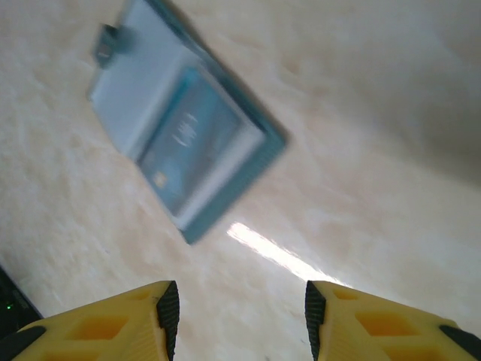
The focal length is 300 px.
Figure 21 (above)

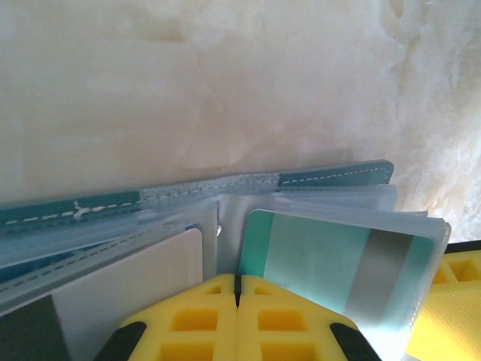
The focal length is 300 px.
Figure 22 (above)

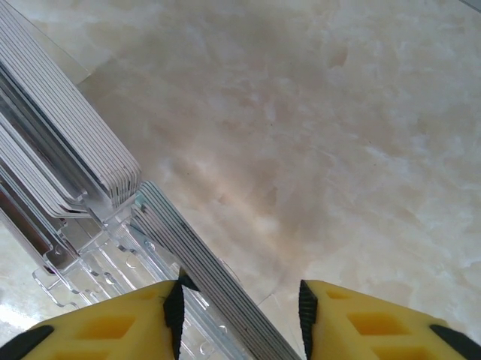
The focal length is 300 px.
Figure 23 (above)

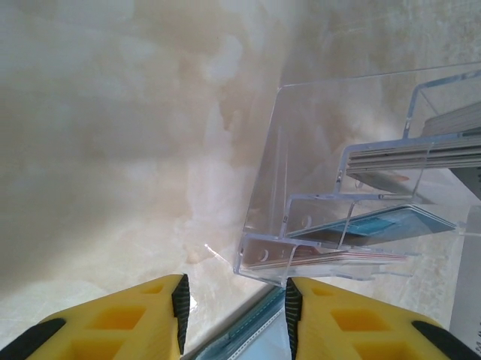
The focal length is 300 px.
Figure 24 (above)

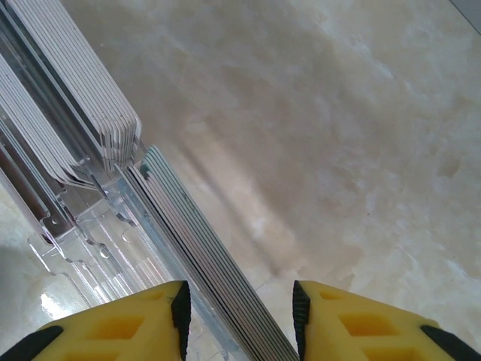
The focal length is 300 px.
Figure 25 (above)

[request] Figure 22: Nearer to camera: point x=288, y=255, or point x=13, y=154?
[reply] point x=13, y=154
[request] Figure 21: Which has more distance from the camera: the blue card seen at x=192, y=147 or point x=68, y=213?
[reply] point x=68, y=213
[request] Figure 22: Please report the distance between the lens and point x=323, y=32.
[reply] ~8.8 cm
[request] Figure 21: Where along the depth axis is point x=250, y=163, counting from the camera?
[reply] ~16.8 cm
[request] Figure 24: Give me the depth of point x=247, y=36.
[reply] ~13.9 cm
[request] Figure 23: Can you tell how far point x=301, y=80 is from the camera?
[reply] ~21.0 cm
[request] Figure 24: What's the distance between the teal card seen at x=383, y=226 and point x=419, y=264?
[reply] ~32.5 cm
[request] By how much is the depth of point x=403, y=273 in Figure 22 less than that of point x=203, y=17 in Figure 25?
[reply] 11.9 cm
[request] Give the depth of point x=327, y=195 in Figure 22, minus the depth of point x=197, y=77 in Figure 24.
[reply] -2.5 cm
